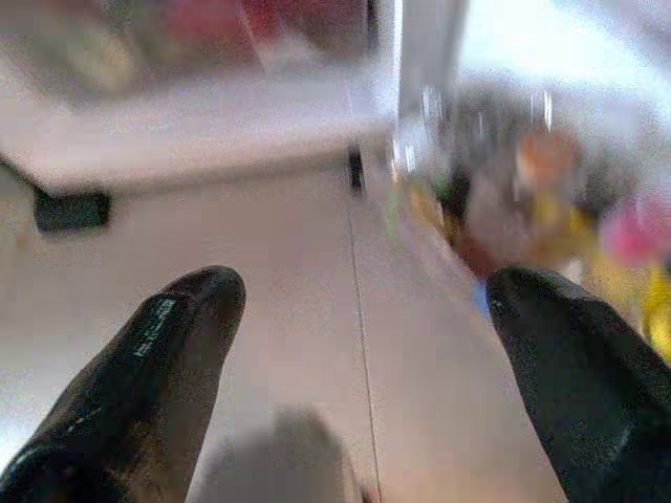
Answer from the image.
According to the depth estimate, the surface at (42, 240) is 0.744 m from the camera.
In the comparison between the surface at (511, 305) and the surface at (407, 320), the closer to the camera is the surface at (511, 305).
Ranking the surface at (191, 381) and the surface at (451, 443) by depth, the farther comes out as the surface at (451, 443).
